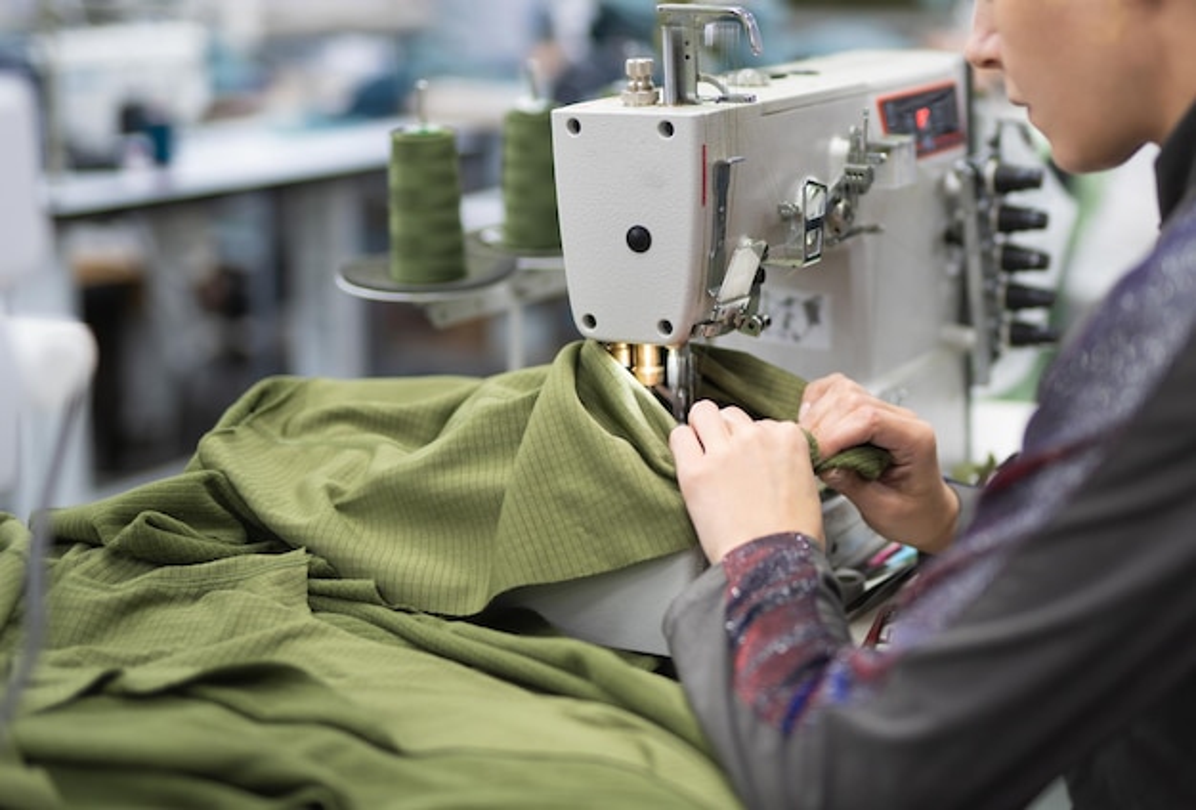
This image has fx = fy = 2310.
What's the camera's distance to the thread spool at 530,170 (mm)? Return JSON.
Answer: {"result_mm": 2223}
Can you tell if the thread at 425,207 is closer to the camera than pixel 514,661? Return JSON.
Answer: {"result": false}
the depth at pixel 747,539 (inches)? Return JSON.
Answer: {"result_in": 54.1}
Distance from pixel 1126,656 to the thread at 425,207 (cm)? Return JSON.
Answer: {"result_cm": 106.0}
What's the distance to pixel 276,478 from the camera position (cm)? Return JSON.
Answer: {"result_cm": 156.7}
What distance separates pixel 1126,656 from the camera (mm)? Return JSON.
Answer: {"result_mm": 1189}
